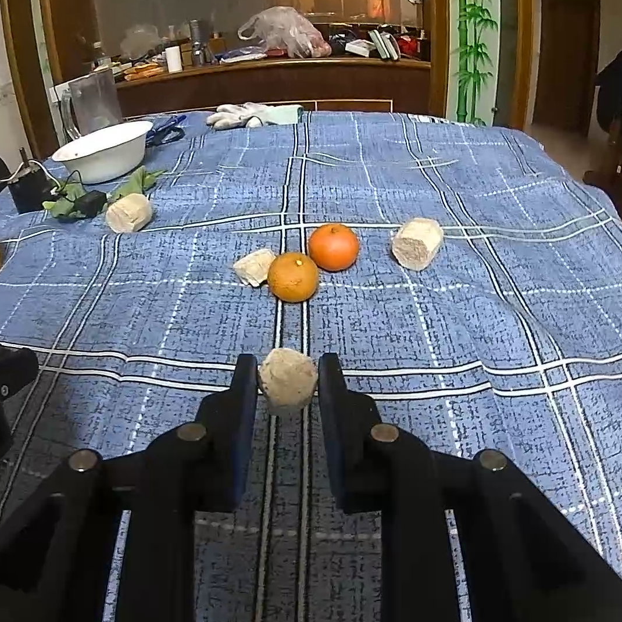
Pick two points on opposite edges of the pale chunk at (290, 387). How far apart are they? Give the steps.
True size ≈ 2.2 cm
Edge pixels: (280, 348), (297, 410)
Size in the image = √((297 - 280)² + (410 - 348)²) = 64 px
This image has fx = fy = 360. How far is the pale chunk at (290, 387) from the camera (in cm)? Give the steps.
Distance from the camera = focal length · true size / size in the image = 360 · 2.2 / 64 = 12.4 cm
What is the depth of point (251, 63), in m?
0.806
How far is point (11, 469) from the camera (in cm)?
13.1
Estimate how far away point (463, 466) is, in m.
0.067
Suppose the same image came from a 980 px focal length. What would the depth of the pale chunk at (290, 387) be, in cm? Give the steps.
Distance from the camera = focal length · true size / size in the image = 980 · 2.2 / 64 = 33.7 cm
